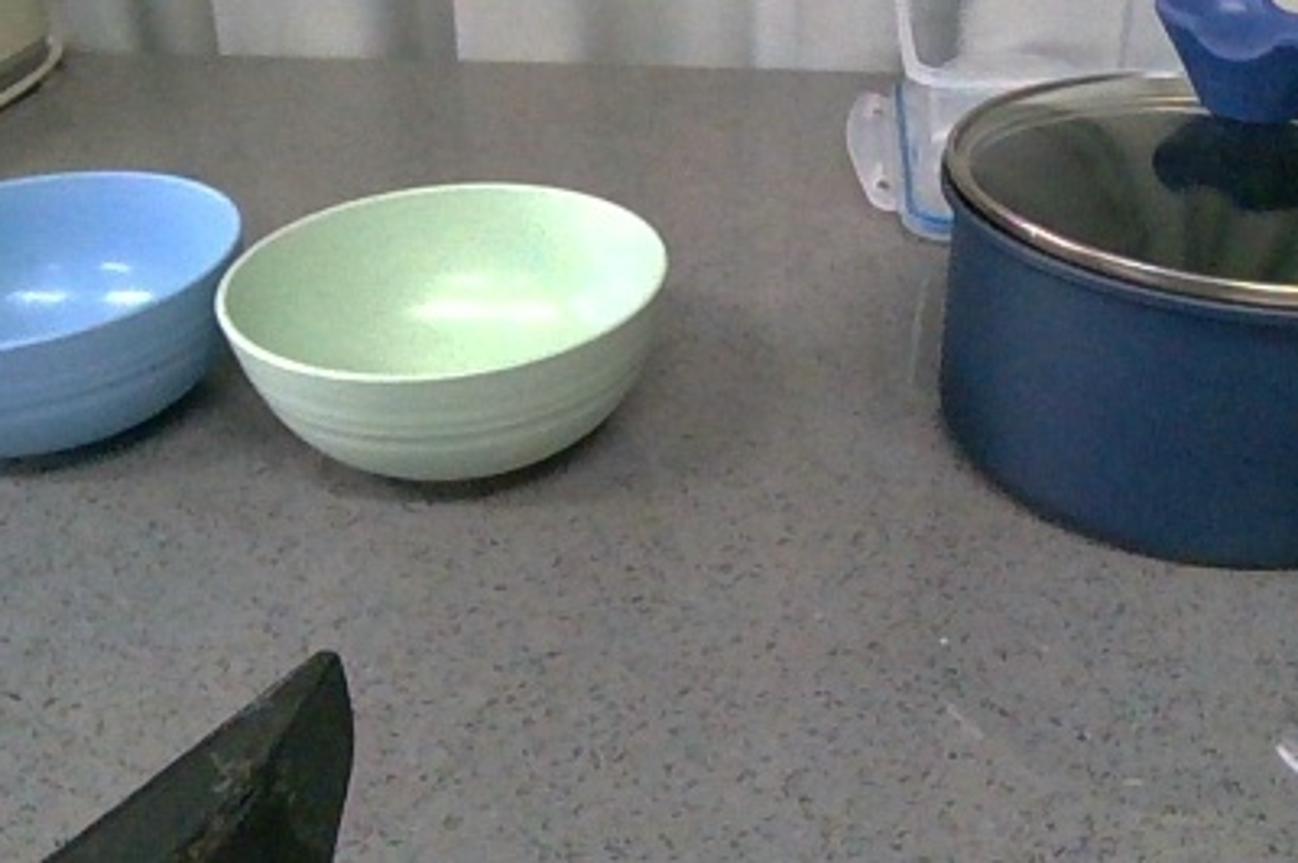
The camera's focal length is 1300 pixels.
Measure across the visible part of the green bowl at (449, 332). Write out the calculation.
True size ≈ 12.3 cm
Edge pixels: (225, 330), (650, 330)
Apparent size = 650 - 225 = 425 px
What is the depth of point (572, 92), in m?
0.72
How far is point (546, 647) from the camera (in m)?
0.33
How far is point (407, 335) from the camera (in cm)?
44.6
